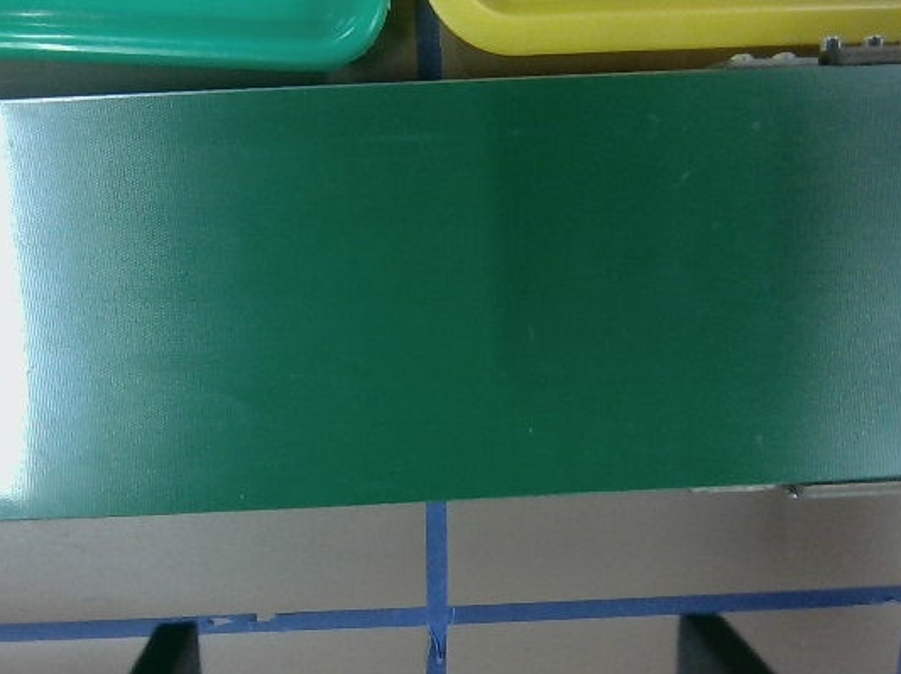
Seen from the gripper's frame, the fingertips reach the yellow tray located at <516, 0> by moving 44 mm right, 180 mm up and 176 mm forward.
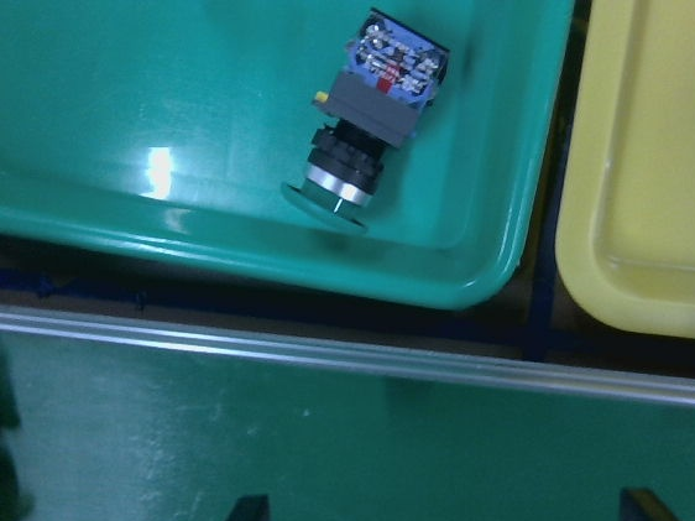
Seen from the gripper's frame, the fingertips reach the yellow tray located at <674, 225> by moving 105 mm right, 78 mm up and 93 mm forward.
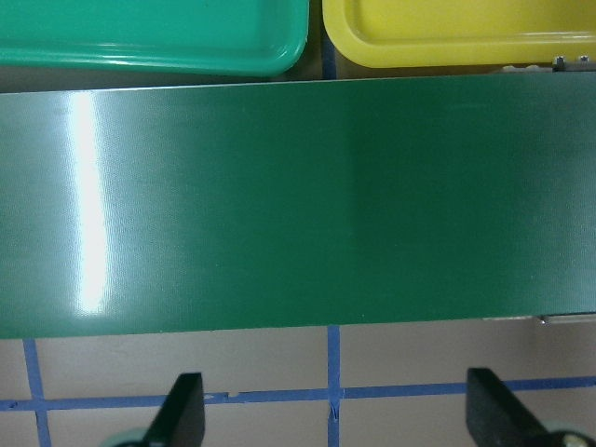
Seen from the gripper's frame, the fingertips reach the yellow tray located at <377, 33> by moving 43 mm right, 176 mm up and 169 mm forward.
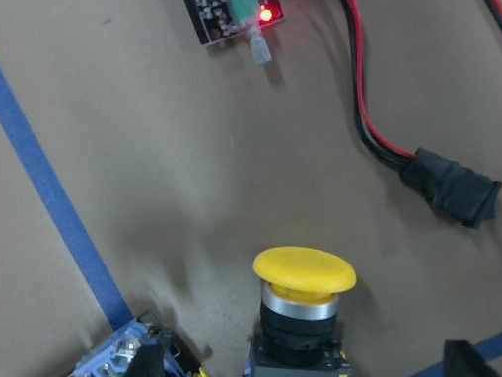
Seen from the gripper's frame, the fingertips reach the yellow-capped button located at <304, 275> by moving 2 mm right, 26 mm up and 6 mm forward.
